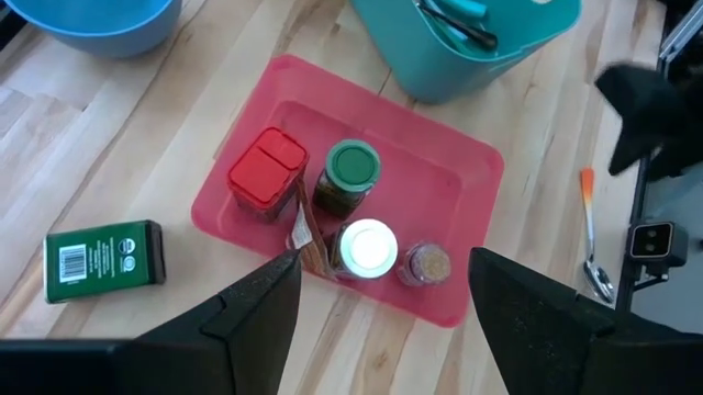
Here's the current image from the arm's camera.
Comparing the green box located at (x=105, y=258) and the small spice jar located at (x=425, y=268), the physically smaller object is the small spice jar.
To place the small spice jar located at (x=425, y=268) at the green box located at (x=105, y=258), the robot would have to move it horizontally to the left in the image.
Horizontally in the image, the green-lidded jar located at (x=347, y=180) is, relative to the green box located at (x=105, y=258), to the right.
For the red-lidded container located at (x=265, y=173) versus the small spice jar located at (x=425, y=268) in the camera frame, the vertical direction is up.
